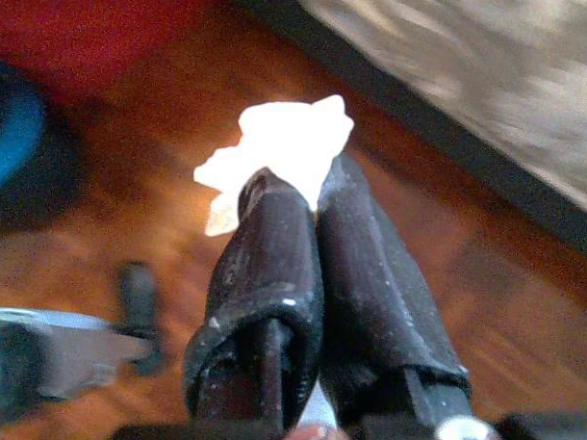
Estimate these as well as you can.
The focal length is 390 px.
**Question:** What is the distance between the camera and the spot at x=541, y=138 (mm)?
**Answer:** 357 mm.

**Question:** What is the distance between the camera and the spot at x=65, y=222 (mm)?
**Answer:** 805 mm.

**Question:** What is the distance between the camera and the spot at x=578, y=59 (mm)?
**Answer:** 271 mm.

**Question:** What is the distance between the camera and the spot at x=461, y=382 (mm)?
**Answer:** 61 mm.

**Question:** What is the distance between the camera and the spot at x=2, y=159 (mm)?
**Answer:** 480 mm.

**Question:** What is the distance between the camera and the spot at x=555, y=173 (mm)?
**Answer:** 397 mm.

